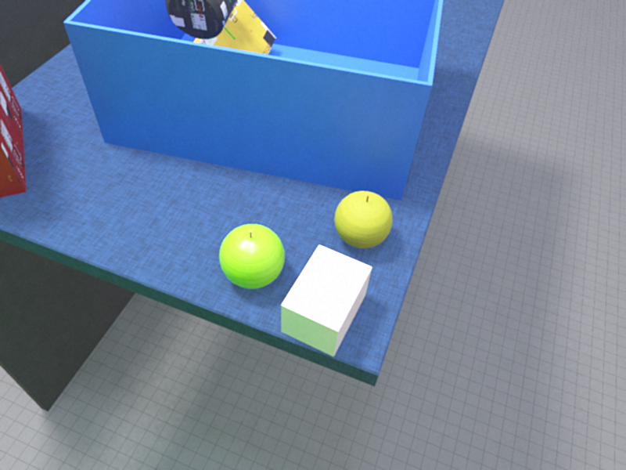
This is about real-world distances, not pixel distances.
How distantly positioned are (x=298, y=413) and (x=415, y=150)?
854 mm

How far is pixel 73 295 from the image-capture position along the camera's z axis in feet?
4.066

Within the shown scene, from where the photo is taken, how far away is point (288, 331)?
1.713ft

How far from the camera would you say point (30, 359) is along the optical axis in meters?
1.166

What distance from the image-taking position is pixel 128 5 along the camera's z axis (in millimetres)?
676

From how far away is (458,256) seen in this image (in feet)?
5.479

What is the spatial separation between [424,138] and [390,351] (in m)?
0.852

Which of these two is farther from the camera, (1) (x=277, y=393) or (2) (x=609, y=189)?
(2) (x=609, y=189)

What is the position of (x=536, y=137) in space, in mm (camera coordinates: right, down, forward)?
(890, -388, 2068)

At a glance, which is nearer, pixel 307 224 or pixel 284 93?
pixel 284 93

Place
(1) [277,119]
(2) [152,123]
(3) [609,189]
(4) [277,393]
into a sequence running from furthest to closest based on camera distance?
(3) [609,189], (4) [277,393], (2) [152,123], (1) [277,119]

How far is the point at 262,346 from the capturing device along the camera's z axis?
143.7 cm

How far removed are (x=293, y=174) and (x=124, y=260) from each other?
0.229 meters

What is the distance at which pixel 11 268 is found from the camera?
1.019 meters

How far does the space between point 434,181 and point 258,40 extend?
34.9 cm

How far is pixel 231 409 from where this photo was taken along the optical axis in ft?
4.340

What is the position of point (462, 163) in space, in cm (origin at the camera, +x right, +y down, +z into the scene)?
(56.3, -26.9, 195.0)
